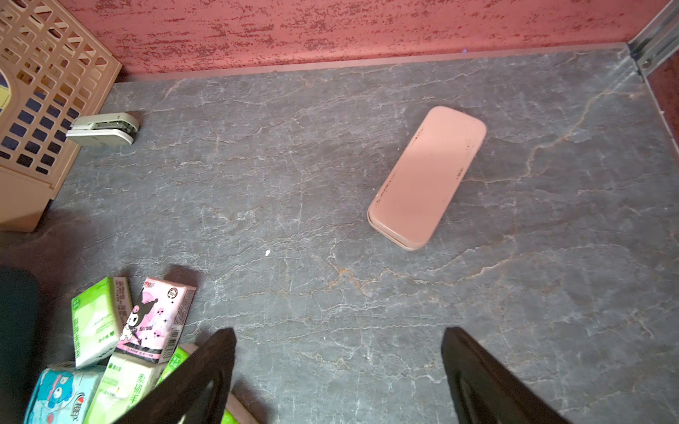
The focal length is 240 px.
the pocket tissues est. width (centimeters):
5.6
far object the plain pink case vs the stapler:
stapler
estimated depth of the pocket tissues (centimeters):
25.3
